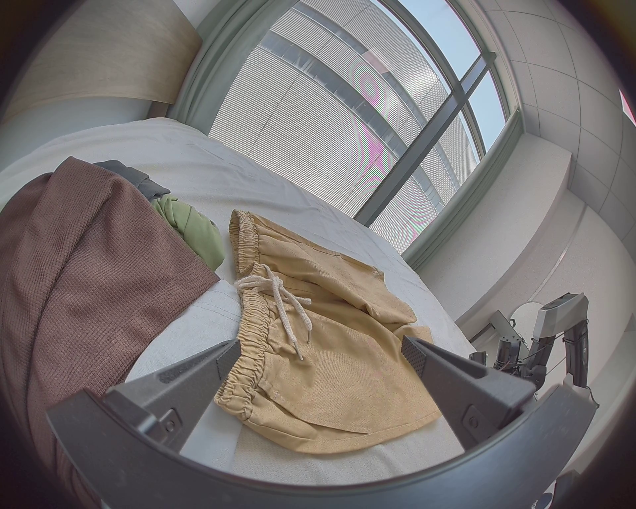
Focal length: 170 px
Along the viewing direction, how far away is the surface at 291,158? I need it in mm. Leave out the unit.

1073

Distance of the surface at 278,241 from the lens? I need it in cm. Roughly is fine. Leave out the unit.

25

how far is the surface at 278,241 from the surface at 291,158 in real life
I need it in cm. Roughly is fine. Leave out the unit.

105

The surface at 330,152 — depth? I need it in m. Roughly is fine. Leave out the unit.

1.13

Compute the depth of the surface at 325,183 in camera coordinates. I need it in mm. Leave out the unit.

1270

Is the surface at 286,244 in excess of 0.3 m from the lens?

No.

